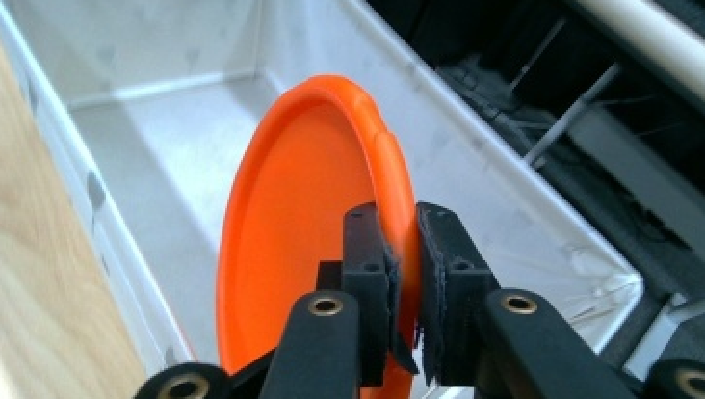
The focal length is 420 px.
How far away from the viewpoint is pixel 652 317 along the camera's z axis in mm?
1527

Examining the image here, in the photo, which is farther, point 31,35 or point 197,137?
point 197,137

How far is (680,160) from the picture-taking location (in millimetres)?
1439

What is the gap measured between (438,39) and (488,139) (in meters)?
1.603

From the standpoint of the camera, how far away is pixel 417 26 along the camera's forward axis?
168.2 centimetres

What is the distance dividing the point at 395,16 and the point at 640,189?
111.4 centimetres

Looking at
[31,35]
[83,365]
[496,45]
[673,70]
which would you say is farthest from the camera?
[496,45]

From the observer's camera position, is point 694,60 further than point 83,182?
Yes

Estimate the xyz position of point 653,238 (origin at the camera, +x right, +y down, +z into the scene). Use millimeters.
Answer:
(1312, 168, 1770)

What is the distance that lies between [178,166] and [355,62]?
8.65 inches

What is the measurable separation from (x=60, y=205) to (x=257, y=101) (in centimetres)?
25.0

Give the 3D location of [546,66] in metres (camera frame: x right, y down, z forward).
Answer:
(0.868, -0.595, 1.855)

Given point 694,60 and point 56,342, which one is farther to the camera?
point 694,60

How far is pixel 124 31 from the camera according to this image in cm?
42.8

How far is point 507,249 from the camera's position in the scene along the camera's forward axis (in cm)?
36.9

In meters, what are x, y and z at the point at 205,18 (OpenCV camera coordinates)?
(-0.162, -0.200, 0.469)

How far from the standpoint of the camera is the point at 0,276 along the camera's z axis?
343 millimetres

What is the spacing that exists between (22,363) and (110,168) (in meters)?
0.193

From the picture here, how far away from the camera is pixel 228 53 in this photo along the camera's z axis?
524 millimetres

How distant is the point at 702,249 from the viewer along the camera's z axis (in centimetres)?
136.5

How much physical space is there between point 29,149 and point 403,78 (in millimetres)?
369

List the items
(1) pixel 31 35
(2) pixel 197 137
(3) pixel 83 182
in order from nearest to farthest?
(3) pixel 83 182 → (1) pixel 31 35 → (2) pixel 197 137

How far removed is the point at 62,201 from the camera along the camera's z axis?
15.54 inches
